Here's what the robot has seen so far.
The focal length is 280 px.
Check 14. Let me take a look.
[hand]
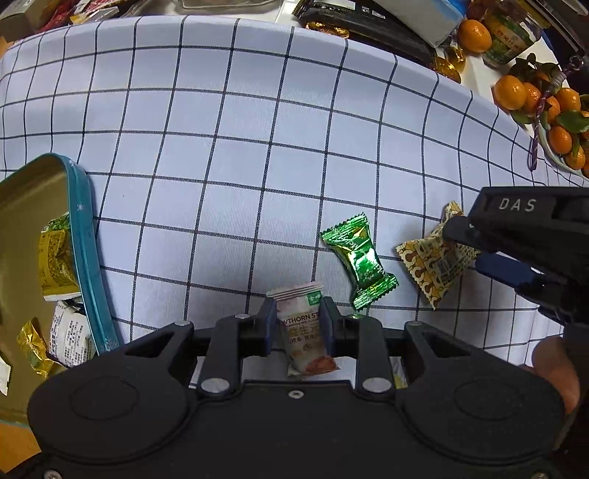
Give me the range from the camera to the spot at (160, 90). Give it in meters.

0.171

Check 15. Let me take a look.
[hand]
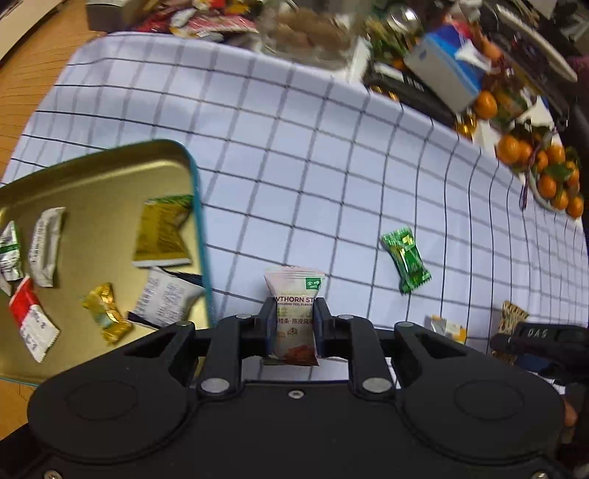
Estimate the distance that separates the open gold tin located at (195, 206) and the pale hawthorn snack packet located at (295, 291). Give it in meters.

0.107

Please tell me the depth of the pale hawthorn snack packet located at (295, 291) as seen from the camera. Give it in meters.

0.152

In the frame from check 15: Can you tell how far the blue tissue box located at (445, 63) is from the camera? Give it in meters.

0.251

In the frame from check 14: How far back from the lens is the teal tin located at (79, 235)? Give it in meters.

0.139

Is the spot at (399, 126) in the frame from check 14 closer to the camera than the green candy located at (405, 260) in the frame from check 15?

yes

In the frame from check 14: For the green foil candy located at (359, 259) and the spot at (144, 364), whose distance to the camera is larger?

green foil candy located at (359, 259)

